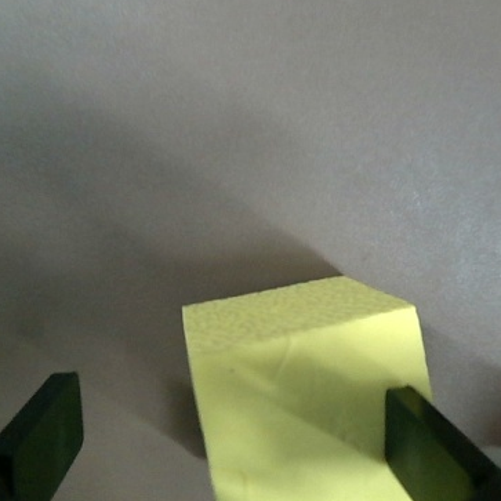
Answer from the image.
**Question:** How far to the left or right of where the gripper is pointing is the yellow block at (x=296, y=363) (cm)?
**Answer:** 1.6 to the right

